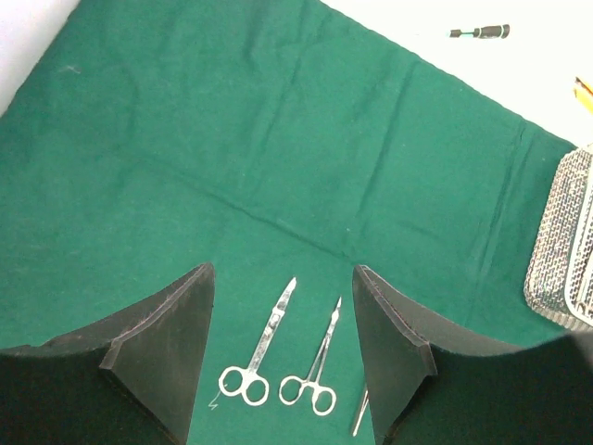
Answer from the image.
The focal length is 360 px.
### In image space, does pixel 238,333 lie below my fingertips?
yes

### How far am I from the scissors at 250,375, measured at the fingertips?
11 inches

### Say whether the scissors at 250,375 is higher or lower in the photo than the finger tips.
lower

